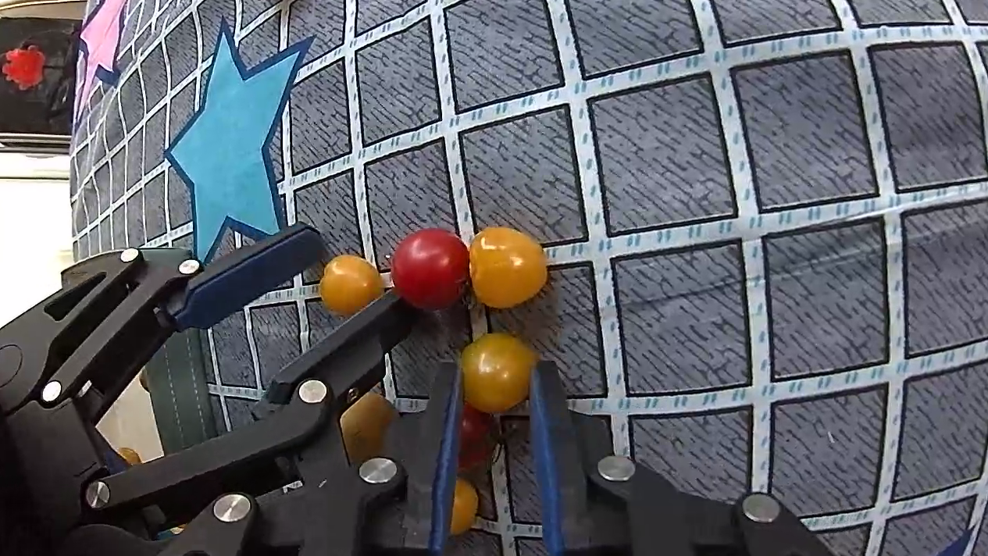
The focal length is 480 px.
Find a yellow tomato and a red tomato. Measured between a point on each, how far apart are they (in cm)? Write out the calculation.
Yellow tomato: at (506, 258), depth ≈ 11.8 cm
Red tomato: at (428, 262), depth ≈ 12.6 cm
Offset across the image ≈ 2.0 cm
Depth offset = 12.6 - 11.8 = 0.8 cm
Straight-line distance = sqrt(offset across the image^2 + depth offset^2) = sqrt(2.0^2 + 0.8^2) = 2.2 cm
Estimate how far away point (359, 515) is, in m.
0.06
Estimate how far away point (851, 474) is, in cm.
9.1
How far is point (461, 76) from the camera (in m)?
0.14
